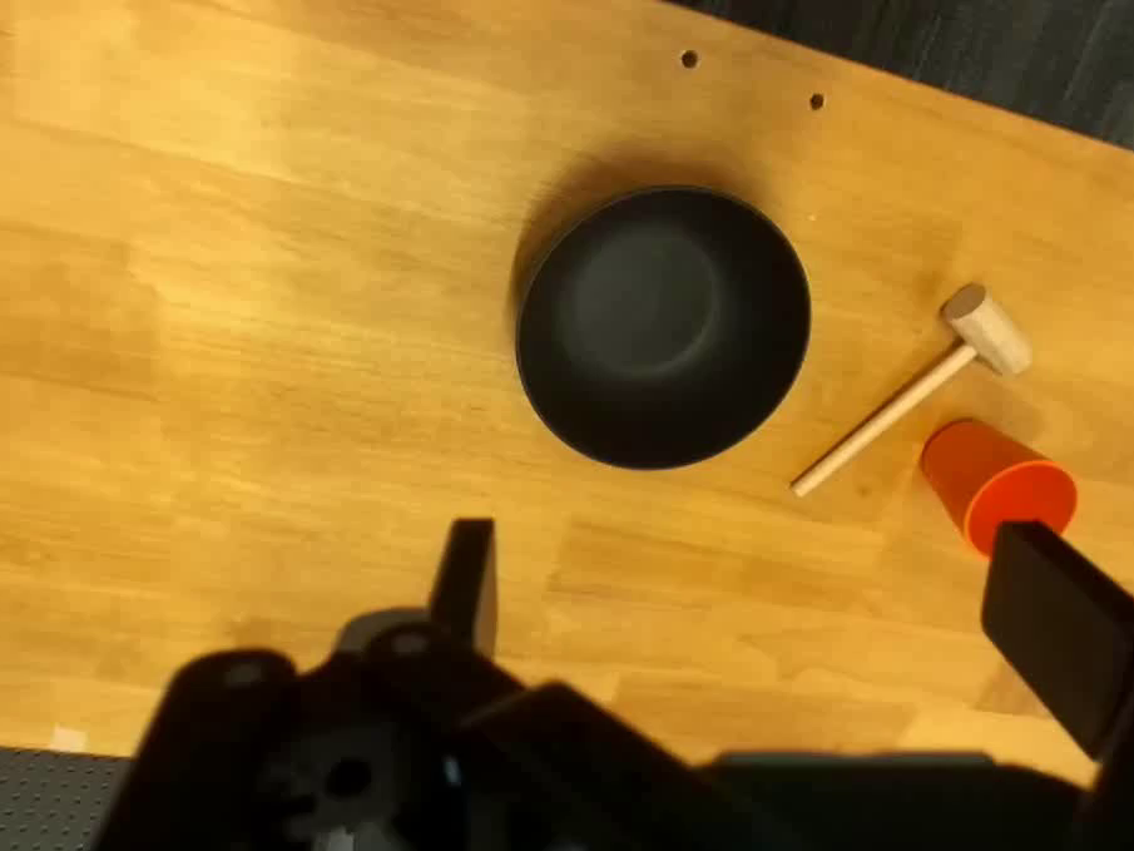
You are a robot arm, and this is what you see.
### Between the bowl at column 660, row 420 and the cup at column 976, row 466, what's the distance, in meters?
0.217 meters.

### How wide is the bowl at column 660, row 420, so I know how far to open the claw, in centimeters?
17.3 centimeters.

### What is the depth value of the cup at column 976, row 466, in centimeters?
61.8 centimeters.

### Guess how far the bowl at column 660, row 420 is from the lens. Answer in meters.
0.598 meters.

